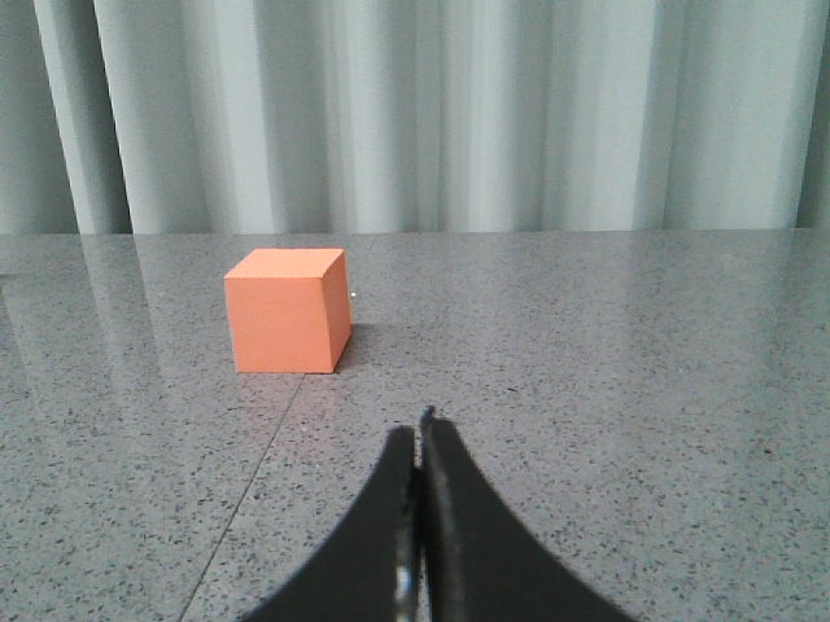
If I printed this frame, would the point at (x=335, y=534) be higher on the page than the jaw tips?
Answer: No
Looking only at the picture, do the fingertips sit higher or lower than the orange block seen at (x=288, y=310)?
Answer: Lower
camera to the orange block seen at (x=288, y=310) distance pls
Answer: Roughly 14.8in
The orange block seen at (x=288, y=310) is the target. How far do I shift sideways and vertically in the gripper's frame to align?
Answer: Left 3.0in; down 2.7in
